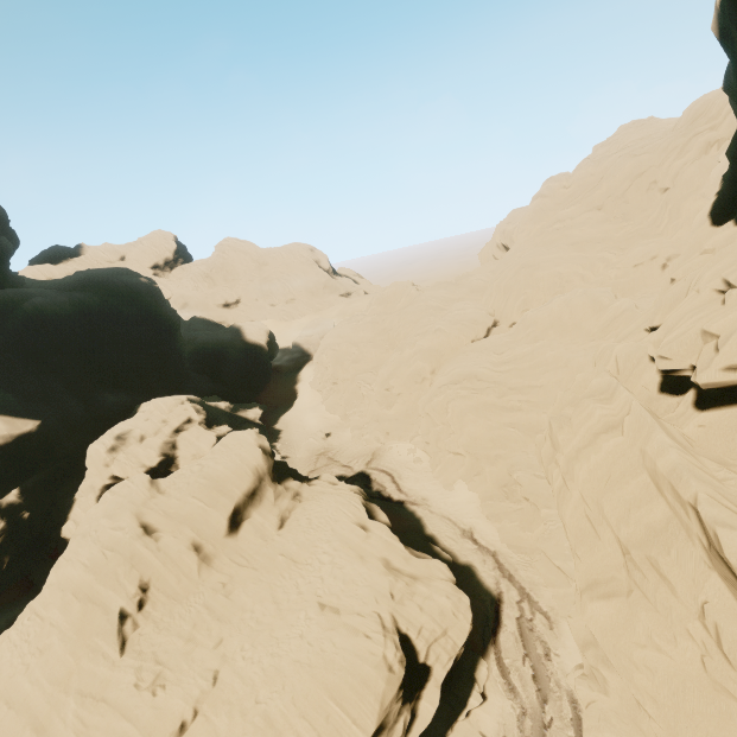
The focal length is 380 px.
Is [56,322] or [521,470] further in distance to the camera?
[56,322]

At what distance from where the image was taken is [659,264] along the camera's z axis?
109 ft

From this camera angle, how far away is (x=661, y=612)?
31.0 ft

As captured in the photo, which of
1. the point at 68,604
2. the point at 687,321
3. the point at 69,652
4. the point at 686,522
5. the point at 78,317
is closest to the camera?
the point at 686,522

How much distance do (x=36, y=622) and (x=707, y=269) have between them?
3401 centimetres

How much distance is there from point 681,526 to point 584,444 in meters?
3.63

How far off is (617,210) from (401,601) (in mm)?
40081

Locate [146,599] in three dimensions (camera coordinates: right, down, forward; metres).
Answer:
(-11.40, 11.90, 19.79)

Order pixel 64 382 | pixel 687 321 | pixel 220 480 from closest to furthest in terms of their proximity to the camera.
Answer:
pixel 687 321
pixel 220 480
pixel 64 382

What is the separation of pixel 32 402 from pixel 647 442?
174ft

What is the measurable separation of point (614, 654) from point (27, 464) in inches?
1917

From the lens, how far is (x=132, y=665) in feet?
55.1

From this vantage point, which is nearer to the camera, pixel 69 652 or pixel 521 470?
pixel 69 652

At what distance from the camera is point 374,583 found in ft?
67.4

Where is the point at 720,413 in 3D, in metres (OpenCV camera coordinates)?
(8.66, 1.10, 9.26)

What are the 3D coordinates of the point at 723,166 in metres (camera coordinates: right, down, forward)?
(15.55, -8.84, 16.39)

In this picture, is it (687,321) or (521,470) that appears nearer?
(687,321)

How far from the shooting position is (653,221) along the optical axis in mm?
35109

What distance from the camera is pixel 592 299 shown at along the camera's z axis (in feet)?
98.3

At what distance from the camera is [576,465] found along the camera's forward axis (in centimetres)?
1211

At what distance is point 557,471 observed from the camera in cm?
1341

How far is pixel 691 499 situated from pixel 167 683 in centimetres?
2004

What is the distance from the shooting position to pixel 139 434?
129 feet
